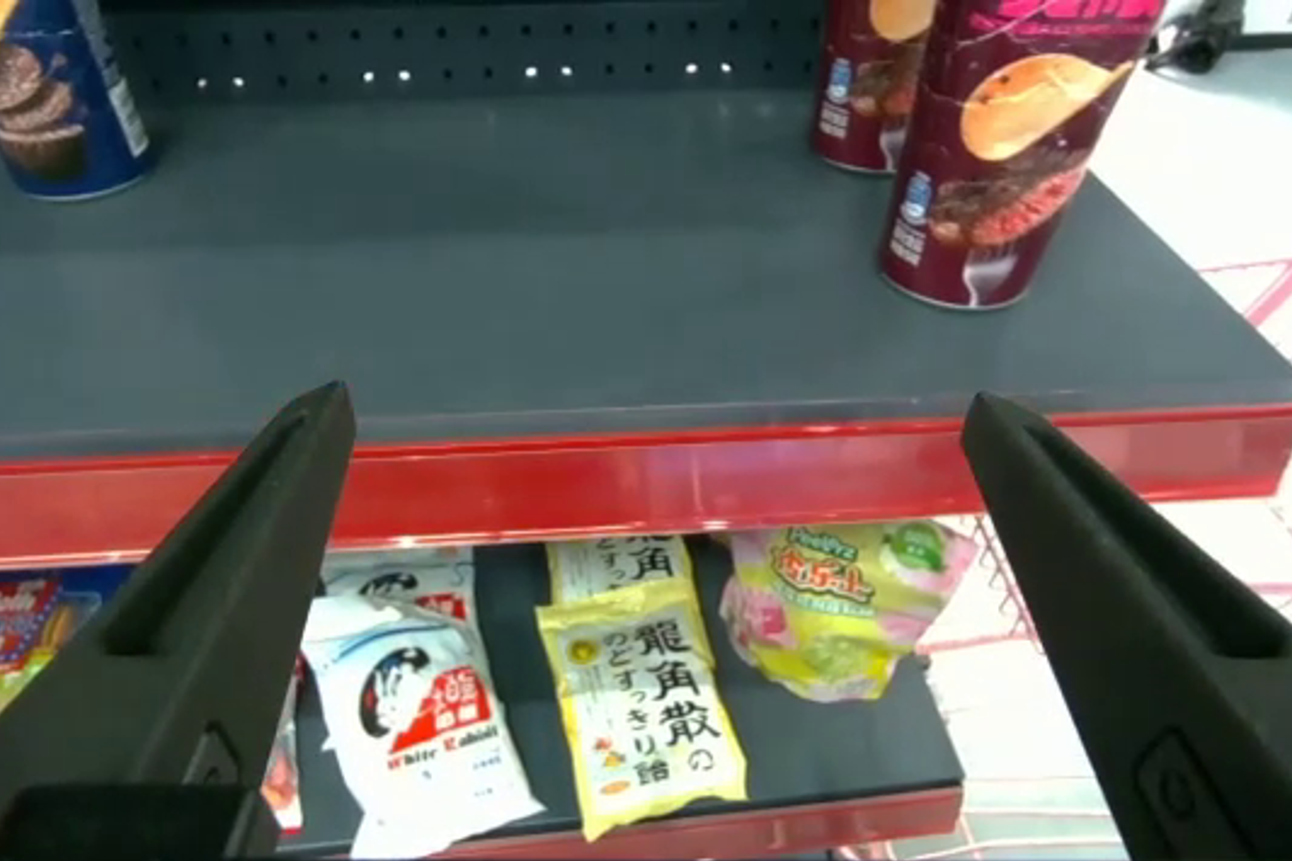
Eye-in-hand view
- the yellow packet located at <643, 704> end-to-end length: 18.0 cm
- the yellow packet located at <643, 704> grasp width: 11.8 cm
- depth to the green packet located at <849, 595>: 57.1 cm
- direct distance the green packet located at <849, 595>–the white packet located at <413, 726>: 32.8 cm
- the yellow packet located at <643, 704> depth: 61.4 cm
